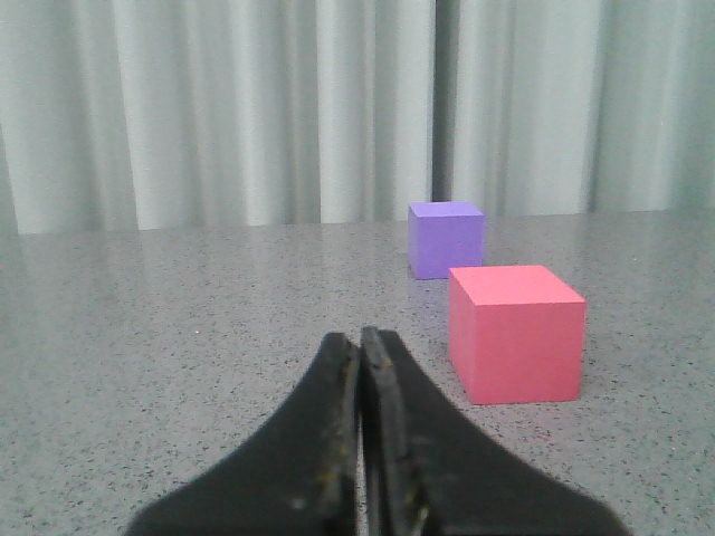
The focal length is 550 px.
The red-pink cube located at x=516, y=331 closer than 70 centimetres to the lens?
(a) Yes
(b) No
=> a
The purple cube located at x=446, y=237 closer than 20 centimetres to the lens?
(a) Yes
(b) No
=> b
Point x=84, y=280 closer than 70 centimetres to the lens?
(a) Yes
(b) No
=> a
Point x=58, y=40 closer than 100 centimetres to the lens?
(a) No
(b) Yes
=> b
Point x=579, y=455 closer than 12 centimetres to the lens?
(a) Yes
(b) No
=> b
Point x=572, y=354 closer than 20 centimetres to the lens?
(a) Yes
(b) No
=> b
